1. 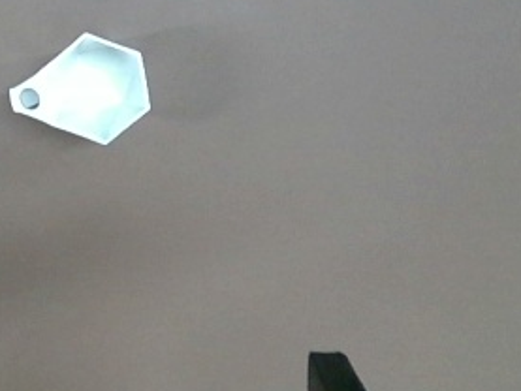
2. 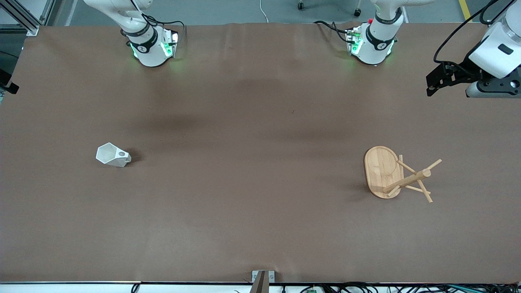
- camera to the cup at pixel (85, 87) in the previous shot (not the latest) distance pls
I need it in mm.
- 632 mm
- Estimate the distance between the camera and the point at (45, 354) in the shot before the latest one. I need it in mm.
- 696 mm
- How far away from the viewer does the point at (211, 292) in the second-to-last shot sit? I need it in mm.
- 706 mm
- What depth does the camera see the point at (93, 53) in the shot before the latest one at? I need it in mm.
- 626 mm
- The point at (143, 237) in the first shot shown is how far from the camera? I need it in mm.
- 682 mm
